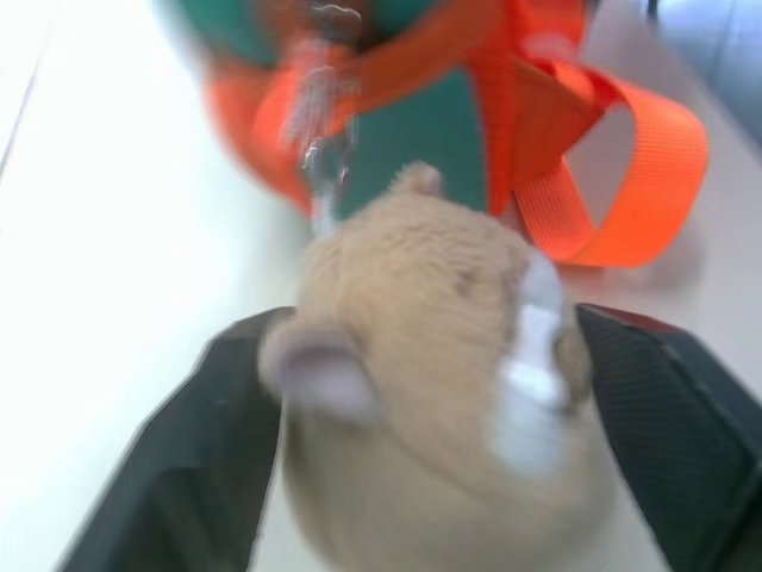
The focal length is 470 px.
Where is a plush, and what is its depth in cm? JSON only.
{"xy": [426, 366], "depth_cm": 6.8}
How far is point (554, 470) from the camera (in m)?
0.067
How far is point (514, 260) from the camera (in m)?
0.081
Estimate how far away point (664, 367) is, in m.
0.069
